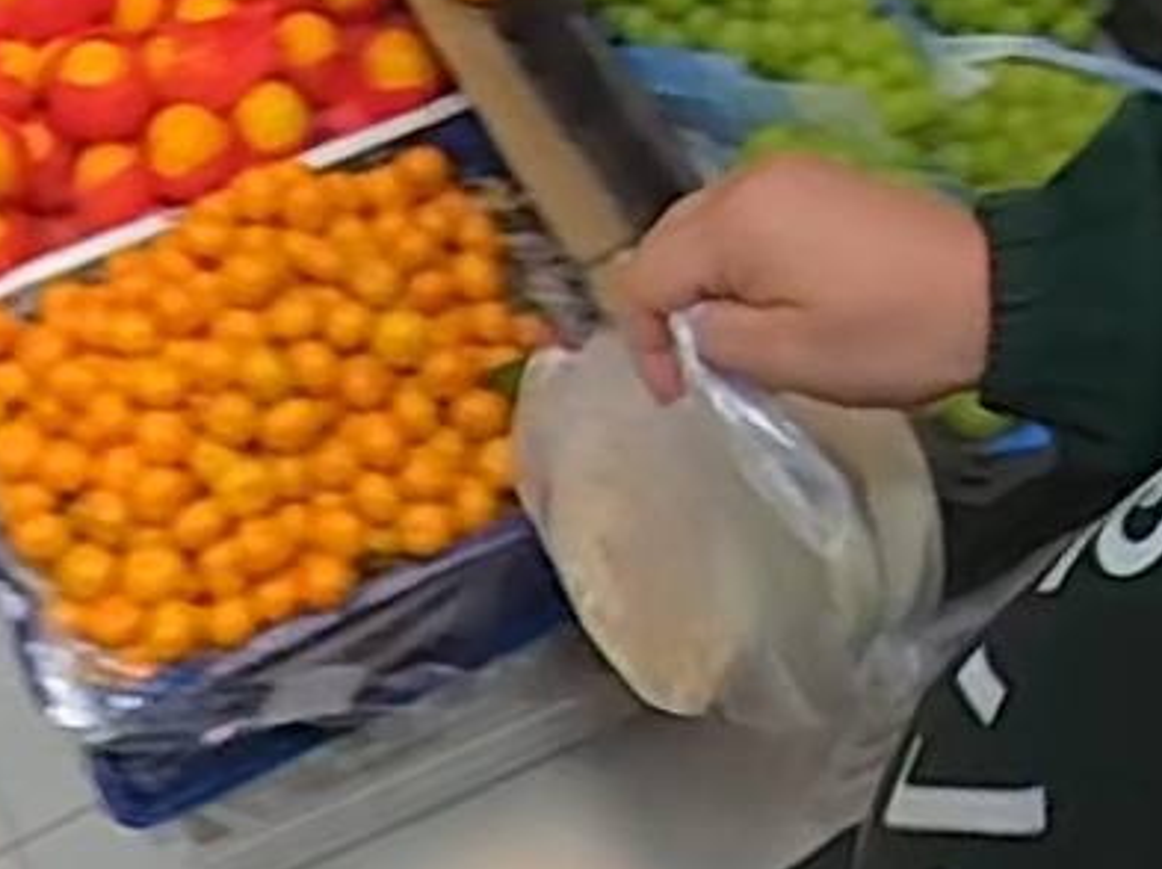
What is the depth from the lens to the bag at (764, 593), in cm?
61.2
